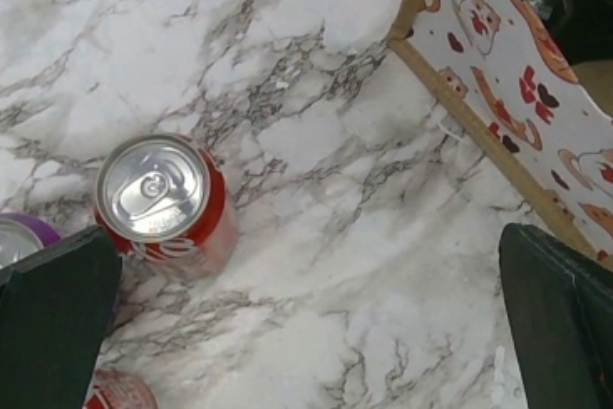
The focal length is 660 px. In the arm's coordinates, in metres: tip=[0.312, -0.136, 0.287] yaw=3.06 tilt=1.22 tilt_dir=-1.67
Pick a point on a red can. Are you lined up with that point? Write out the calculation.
Red can: at (168, 210)
Spot straight below the gripper: (300, 338)
Gap right in the image ≈ -0.063 m
Gap up in the image ≈ 0.048 m
Image right, in the arm's axes = (cos(yaw), sin(yaw)) = (cos(3.06), sin(3.06)) = (-0.997, 0.082)
Image up, in the arm's axes = (-sin(yaw), cos(yaw)) = (-0.082, -0.997)
Move = gap right × image right + gap up × image up = -0.063 × (-0.997, 0.082) + 0.048 × (-0.082, -0.997) = (0.059, -0.053) m
Target = tip + move = (0.312, -0.136) + (0.059, -0.053) = (0.371, -0.189) m
Length of the move = √(0.059² + (-0.053)²) = 0.079 m
Lined up (within 0.02 m)? 0.079 ≥ 0.02, so no
